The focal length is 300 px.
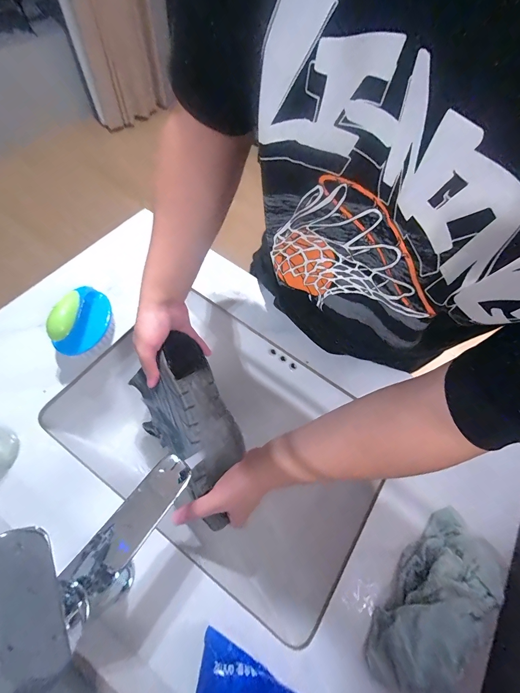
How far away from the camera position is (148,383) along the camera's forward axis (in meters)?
0.409

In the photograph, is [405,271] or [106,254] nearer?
[405,271]

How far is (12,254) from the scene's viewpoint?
71.13 inches

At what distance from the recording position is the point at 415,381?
1.034 feet

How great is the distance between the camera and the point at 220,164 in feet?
1.109

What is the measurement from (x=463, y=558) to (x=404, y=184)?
41.2 centimetres

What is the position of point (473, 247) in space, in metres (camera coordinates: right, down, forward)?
(0.124, -0.057, 0.175)

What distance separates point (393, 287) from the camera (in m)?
0.245

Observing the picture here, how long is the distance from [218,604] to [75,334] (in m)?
0.383

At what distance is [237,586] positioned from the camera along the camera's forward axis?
1.243ft

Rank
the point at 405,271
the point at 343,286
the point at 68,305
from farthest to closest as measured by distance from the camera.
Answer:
the point at 68,305, the point at 343,286, the point at 405,271

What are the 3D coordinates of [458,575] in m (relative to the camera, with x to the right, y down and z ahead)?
(0.221, 0.255, 0.336)

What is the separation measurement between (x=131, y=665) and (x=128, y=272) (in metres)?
0.559

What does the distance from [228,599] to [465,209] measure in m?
0.431

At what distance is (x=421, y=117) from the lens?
0.551 feet

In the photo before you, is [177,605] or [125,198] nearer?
[177,605]

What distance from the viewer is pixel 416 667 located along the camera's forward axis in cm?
30.5

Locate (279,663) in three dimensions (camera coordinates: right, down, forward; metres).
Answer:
(0.020, 0.326, 0.310)

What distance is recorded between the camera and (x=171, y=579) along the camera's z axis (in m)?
0.339

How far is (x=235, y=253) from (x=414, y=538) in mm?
646

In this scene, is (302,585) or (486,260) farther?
(302,585)

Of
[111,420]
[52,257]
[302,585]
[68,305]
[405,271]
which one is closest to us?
[405,271]

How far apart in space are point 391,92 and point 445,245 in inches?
3.79
